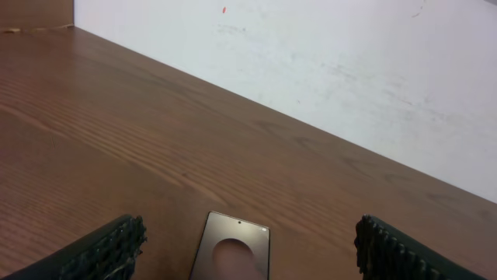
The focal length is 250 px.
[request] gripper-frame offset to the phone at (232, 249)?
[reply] left by 1.9 cm, then down by 15.0 cm, then forward by 11.9 cm
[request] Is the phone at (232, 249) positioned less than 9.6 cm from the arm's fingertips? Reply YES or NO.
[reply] NO
